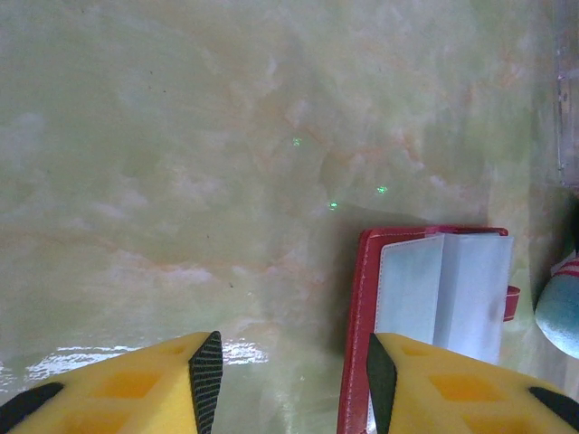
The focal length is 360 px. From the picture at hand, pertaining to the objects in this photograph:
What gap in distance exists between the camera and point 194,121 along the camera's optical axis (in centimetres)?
12.0

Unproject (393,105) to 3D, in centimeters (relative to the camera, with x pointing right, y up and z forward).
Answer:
(5.2, 5.6, 17.7)

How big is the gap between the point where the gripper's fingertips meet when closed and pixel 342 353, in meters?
0.096

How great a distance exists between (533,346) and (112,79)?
408mm

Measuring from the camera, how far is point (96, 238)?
4.21 inches

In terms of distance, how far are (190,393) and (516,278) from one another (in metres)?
0.305

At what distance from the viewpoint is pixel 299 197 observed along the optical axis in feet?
0.492

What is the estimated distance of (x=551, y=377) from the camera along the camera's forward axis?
0.386 meters

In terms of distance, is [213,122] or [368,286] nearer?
[213,122]

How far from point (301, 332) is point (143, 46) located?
12.8cm

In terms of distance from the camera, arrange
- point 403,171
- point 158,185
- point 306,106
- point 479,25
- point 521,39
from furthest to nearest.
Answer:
1. point 521,39
2. point 479,25
3. point 403,171
4. point 306,106
5. point 158,185

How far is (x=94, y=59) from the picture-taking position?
0.330ft

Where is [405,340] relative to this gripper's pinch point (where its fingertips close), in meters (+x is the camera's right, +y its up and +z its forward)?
(0.026, 0.001, -0.012)

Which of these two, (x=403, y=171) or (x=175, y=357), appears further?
(x=403, y=171)

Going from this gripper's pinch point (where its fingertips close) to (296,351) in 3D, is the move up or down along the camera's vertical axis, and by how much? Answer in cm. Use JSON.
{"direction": "down", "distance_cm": 3.1}

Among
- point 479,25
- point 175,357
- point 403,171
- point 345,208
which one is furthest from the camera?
point 479,25

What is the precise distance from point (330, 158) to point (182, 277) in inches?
3.14

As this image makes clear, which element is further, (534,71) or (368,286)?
(534,71)

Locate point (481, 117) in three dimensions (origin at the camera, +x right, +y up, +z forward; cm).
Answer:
(12.4, 6.4, 22.7)

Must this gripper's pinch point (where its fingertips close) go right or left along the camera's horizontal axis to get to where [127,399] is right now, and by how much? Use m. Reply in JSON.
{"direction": "left", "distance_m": 0.029}

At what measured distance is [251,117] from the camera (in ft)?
0.433

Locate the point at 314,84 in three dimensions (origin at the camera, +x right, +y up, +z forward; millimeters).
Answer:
(10, 55, 146)

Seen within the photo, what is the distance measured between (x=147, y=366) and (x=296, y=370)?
0.105m

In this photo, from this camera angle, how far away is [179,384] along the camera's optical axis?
67 millimetres

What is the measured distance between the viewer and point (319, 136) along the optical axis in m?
0.152

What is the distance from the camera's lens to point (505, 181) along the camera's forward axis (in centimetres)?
25.8
